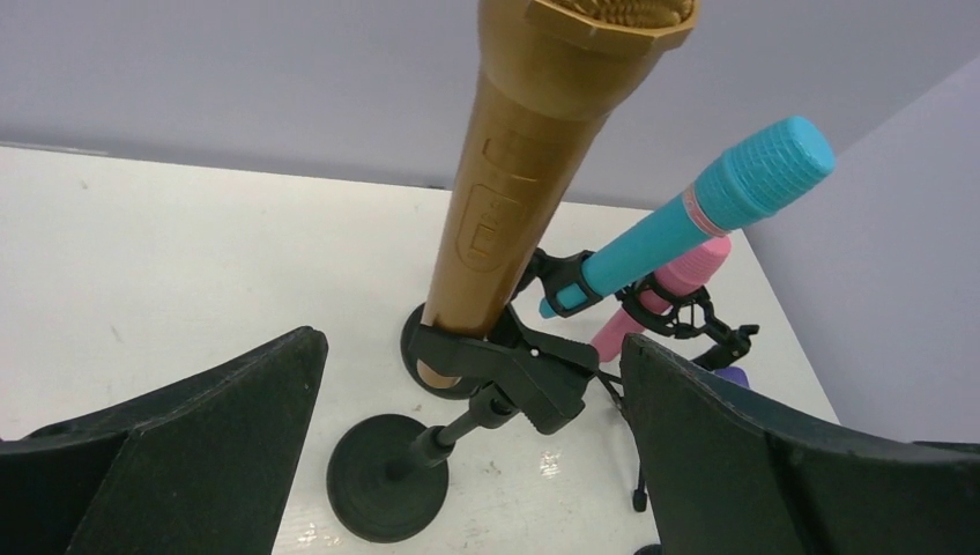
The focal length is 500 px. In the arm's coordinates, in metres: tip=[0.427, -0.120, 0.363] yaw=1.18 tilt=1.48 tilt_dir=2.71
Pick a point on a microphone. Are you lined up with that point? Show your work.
Microphone: pixel (570, 51)
Spot straight below the gripper: (310, 514)
Error right in the image ~ -0.012 m, after correcting for the viewing angle (in raw pixels, the point is right of the landing spot)
Error up in the image ~ 0.026 m
Image right, in the arm's axes = (cos(yaw), sin(yaw)) = (cos(1.18), sin(1.18)) = (0.381, 0.925)
Image up, in the arm's axes = (-sin(yaw), cos(yaw)) = (-0.925, 0.381)
Move = error right * image right + error up * image up = -0.012 * (0.381, 0.925) + 0.026 * (-0.925, 0.381) = (-0.029, -0.001) m
Target = tip + move = (0.427, -0.120) + (-0.029, -0.001) = (0.398, -0.121) m
Length of the move = sqrt((-0.029)**2 + (-0.001)**2) = 0.029 m
Lined up (within 0.02 m)? 0.029 >= 0.02, so no
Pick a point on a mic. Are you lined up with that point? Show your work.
Mic: pixel (773, 167)
Spot straight below the gripper: (310, 514)
Error right in the image ~ 0.155 m
Error up in the image ~ 0.122 m
Image right, in the arm's axes = (cos(yaw), sin(yaw)) = (cos(1.18), sin(1.18)) = (0.381, 0.925)
Image up, in the arm's axes = (-sin(yaw), cos(yaw)) = (-0.925, 0.381)
Move = error right * image right + error up * image up = 0.155 * (0.381, 0.925) + 0.122 * (-0.925, 0.381) = (-0.054, 0.190) m
Target = tip + move = (0.427, -0.120) + (-0.054, 0.190) = (0.373, 0.070) m
Length of the move = sqrt((-0.054)**2 + 0.190**2) = 0.198 m
Lined up (within 0.02 m)? 0.198 >= 0.02, so no
